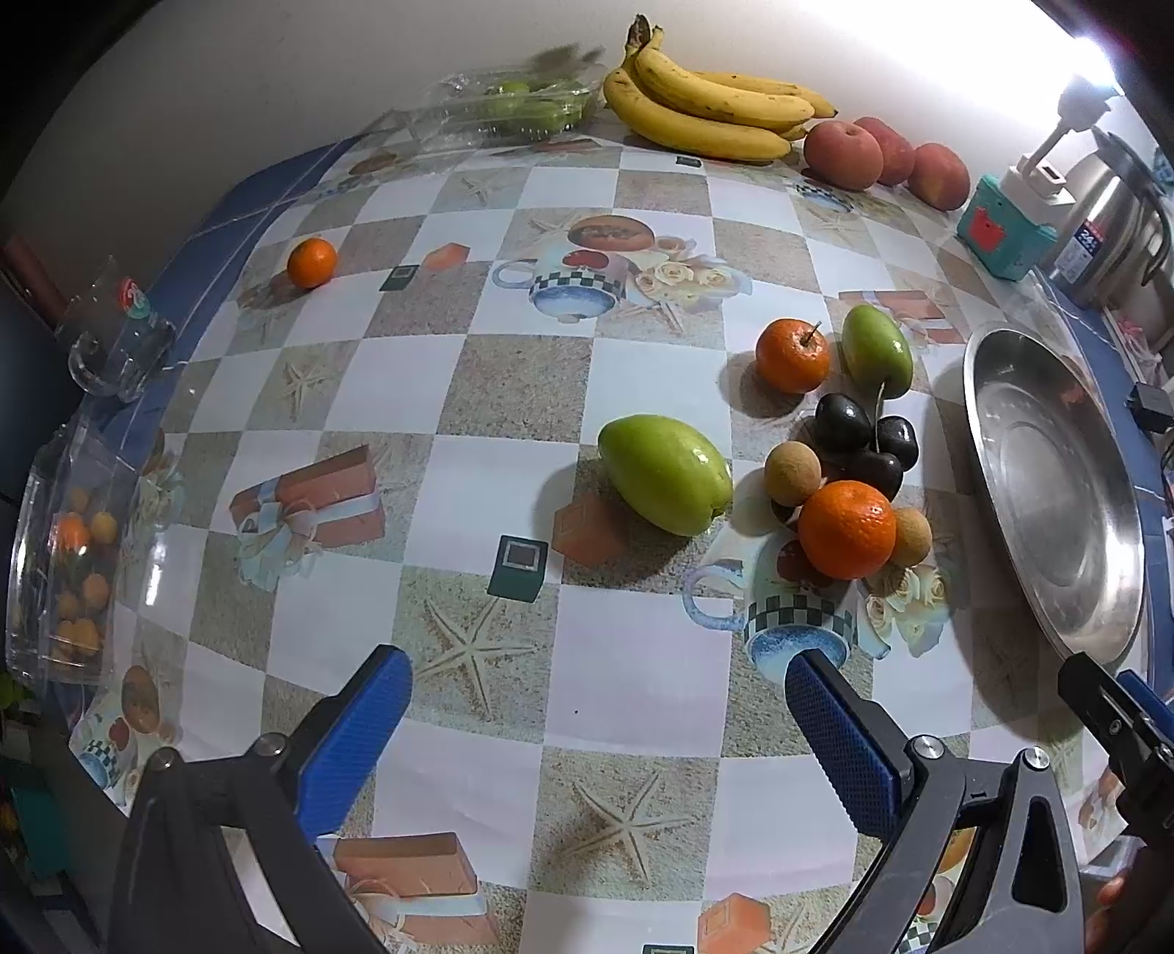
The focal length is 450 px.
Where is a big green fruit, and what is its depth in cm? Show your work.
Location: (665, 483)
Opposite edges: (615, 419), (714, 518)
Apparent size = sqrt((714 - 615)^2 + (518 - 419)^2) = 140 px
Physical size ≈ 5.1 cm
Distance from the camera = focal length * physical size / apparent size = 450 * 5.1 / 140 = 16.4 cm
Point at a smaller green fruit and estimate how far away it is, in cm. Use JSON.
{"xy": [875, 351], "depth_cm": 17.5}
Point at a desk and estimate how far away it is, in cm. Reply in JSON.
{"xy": [514, 382], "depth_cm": 20.4}
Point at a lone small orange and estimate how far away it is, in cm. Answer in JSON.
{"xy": [310, 263], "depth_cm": 21.9}
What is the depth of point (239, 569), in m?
0.174
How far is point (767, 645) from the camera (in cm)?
16.0
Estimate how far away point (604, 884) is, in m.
0.130
